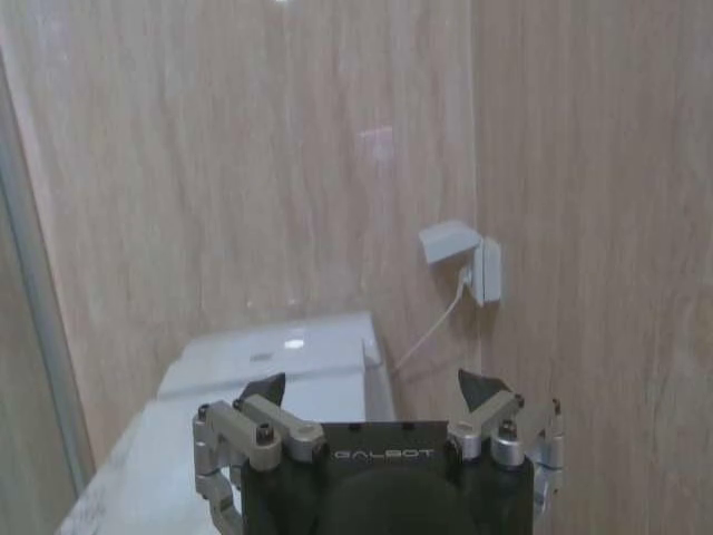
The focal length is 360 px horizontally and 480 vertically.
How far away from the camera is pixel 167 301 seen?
32.82 inches

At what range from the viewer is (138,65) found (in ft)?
2.489

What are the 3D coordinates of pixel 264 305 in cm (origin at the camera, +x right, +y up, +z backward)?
(-22.2, -6.0, -84.3)

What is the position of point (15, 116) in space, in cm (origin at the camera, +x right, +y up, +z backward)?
(-73.6, 24.8, -76.6)

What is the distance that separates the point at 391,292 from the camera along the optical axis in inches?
33.44

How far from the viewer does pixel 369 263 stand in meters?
0.836

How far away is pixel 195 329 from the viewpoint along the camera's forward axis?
2.769 ft

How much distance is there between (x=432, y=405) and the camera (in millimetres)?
902

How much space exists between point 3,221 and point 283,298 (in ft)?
2.043

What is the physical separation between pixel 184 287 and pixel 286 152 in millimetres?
335

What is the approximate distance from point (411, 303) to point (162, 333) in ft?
1.941

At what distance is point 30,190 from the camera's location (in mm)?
788

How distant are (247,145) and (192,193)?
0.494 feet

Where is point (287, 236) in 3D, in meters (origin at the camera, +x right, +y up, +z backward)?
(-0.163, 0.060, -0.821)

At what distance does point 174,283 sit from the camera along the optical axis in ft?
2.720

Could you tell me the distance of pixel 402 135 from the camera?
78.8 centimetres

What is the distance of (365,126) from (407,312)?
33.4 cm

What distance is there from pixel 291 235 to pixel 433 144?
0.353 meters
